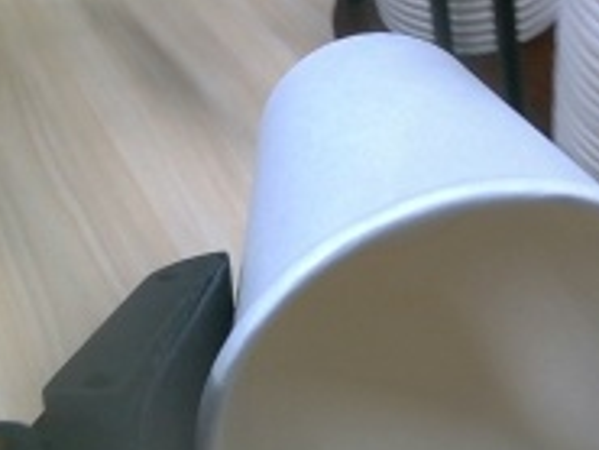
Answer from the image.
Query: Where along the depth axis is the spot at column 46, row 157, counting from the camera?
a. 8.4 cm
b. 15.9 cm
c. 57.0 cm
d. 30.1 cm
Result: d
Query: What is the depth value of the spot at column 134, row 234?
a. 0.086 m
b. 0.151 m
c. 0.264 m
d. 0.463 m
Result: c
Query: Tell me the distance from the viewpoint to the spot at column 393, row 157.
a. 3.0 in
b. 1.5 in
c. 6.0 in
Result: a
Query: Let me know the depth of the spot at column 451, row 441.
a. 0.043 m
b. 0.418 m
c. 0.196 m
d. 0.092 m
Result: d
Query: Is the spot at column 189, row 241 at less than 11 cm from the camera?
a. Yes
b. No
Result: b
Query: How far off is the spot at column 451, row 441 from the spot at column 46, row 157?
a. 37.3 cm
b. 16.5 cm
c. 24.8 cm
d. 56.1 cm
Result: c
